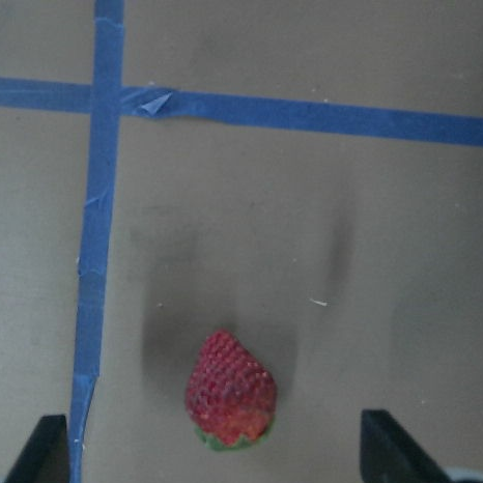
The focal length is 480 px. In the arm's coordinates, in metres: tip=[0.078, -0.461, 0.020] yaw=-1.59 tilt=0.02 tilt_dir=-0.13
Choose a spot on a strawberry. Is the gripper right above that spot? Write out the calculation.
Strawberry: at (231, 391)
Spot straight below the gripper: (211, 423)
Gap right in the image ≈ 0.006 m
Gap up in the image ≈ 0.012 m
Image right, in the arm's axes = (cos(yaw), sin(yaw)) = (cos(-1.59), sin(-1.59)) = (-0.019, -1.000)
Image up, in the arm's axes = (-sin(yaw), cos(yaw)) = (1.000, -0.019)
Move = gap right × image right + gap up × image up = 0.006 × (-0.019, -1.000) + 0.012 × (1.000, -0.019) = (0.012, -0.006) m
Goal = tip + move = (0.078, -0.461) + (0.012, -0.006) = (0.090, -0.467) m
Distance to move = √(0.012² + (-0.006)²) = 0.013 m
Lined up (within 0.02 m)? 0.013 < 0.02, so yes
